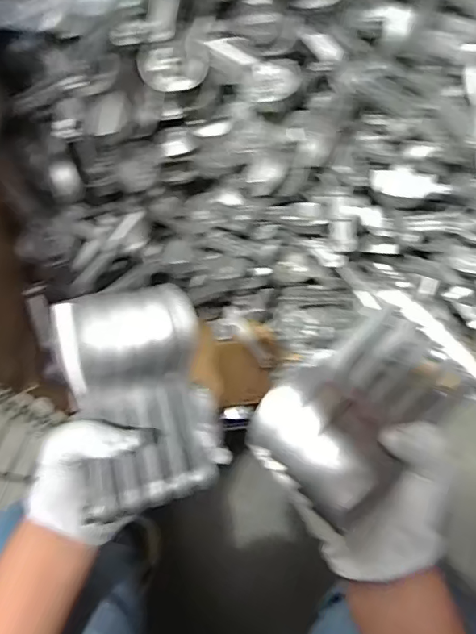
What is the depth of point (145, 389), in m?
0.297
